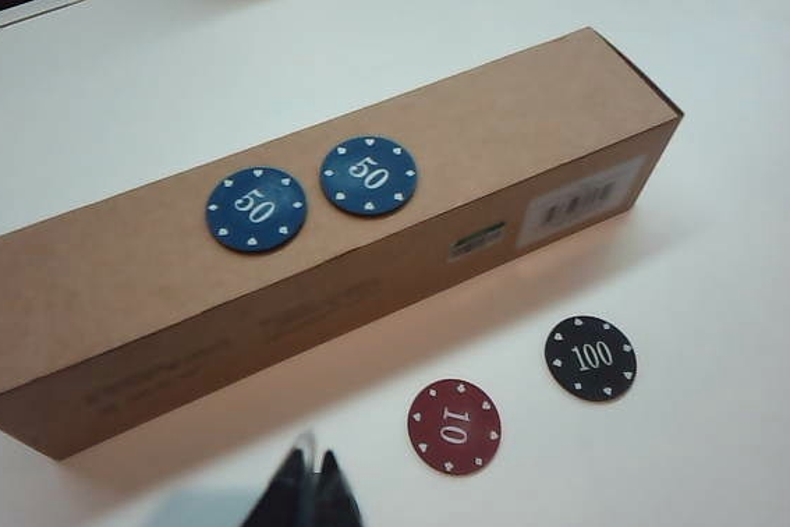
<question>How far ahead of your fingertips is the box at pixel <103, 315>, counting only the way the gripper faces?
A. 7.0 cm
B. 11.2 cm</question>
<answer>B</answer>
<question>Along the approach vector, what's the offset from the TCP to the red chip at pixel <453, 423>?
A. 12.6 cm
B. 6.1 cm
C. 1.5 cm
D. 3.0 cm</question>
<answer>A</answer>
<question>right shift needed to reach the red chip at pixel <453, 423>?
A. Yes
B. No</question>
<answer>A</answer>
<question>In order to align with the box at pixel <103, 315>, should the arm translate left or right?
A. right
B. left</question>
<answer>B</answer>
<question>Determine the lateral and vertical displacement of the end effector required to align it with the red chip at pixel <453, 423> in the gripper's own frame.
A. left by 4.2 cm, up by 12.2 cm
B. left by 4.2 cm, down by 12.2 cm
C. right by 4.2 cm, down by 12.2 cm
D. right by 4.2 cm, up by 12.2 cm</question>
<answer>C</answer>
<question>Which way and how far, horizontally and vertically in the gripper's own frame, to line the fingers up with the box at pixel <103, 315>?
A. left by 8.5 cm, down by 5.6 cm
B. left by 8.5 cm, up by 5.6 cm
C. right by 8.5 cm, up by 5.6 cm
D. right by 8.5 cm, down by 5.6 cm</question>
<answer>A</answer>
